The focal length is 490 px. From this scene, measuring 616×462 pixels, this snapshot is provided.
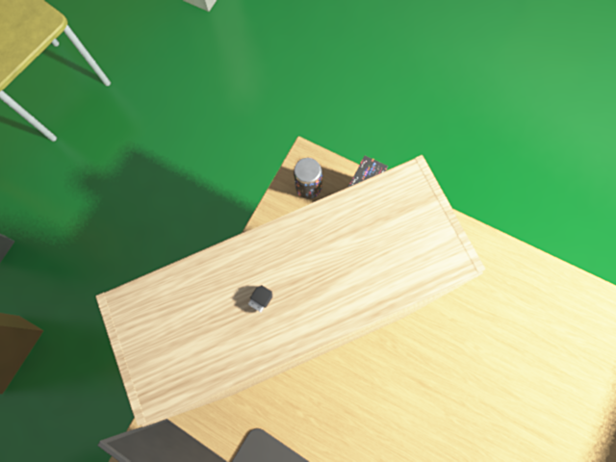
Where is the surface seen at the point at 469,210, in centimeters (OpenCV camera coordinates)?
(71.6, -9.2, 219.7)

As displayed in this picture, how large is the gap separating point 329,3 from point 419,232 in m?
2.173

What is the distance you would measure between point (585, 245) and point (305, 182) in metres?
1.513

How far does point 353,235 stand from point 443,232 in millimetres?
121

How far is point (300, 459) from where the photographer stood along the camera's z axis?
117.9 cm

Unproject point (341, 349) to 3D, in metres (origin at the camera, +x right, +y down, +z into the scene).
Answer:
(0.085, 0.304, 1.254)

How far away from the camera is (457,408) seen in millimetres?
1211

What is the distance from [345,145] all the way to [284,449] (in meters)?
1.464

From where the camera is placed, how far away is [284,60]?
7.956 feet

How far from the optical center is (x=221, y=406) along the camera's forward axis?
48.22 inches

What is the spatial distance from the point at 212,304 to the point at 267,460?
699 millimetres

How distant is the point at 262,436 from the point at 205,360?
654 millimetres

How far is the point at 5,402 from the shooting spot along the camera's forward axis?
79.90 inches

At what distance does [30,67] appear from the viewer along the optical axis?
2.456 meters

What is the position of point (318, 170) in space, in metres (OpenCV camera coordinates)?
(0.025, -0.153, 1.244)

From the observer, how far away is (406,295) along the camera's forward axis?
2.130ft

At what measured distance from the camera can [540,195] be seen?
7.238 feet

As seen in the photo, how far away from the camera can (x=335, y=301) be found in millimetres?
649

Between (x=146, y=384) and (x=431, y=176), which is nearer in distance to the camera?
(x=146, y=384)

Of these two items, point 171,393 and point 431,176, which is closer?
point 171,393
